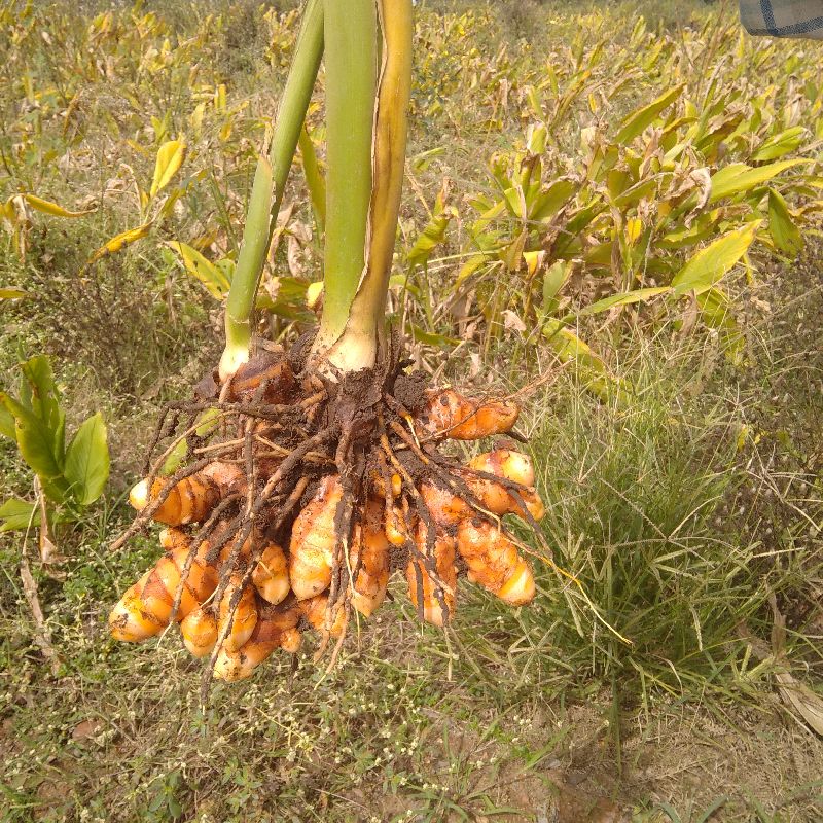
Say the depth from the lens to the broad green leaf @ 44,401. Judging by eye, the broad green leaf @ 44,401 is 42.7 in from the camera.
